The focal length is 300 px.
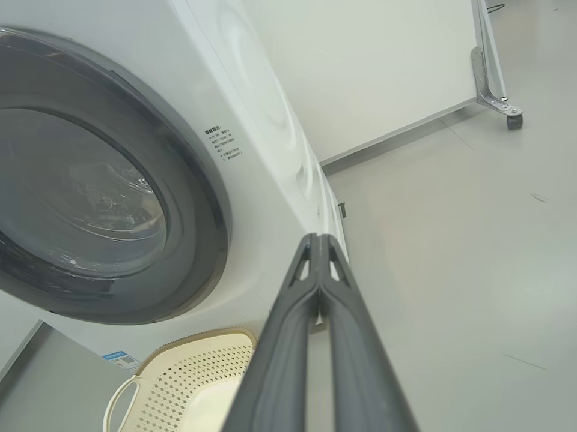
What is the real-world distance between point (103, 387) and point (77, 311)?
39.1cm

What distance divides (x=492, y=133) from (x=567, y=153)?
0.22 metres

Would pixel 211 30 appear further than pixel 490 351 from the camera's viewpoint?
No

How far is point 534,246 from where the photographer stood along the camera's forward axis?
1.691 ft

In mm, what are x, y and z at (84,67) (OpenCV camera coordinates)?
(-193, -141, 288)

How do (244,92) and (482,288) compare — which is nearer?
(244,92)

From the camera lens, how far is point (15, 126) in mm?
368

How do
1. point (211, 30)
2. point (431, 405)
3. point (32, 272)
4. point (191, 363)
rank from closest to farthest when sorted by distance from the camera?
point (211, 30) → point (431, 405) → point (32, 272) → point (191, 363)

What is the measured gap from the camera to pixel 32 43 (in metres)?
0.28

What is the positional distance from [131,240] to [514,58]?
151.6cm

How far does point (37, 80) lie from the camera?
30.2 cm

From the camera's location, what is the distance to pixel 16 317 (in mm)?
1061

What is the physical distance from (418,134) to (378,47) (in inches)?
13.65

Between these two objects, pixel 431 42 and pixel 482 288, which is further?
pixel 431 42

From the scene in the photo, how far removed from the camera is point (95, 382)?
78.8 centimetres

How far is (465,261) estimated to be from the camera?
1.841ft

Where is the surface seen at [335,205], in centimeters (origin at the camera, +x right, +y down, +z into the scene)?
(12.8, -2.7, 78.9)

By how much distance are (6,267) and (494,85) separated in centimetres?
125.1

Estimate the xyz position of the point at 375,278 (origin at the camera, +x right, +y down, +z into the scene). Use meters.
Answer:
(0.190, 0.136, 0.631)

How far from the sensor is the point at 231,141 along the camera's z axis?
1.168ft

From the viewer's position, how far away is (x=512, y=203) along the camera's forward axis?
0.61 meters

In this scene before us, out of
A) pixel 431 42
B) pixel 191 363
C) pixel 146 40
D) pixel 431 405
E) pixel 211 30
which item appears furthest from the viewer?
pixel 431 42

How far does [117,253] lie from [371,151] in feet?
2.87
